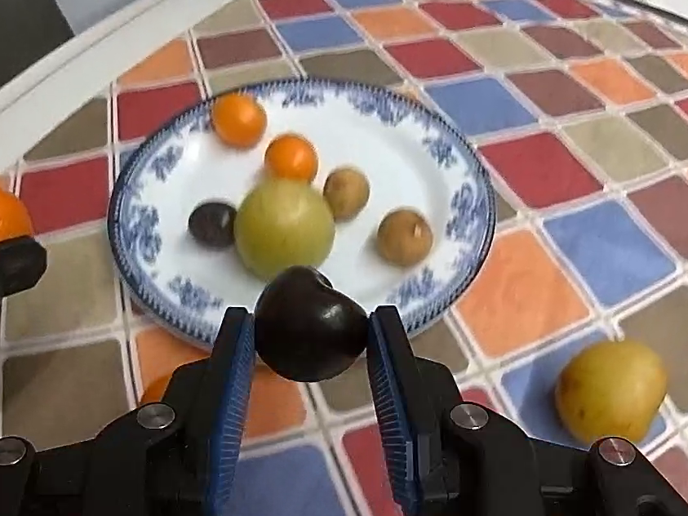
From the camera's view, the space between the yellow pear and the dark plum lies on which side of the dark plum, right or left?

right

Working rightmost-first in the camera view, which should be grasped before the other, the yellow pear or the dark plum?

the yellow pear

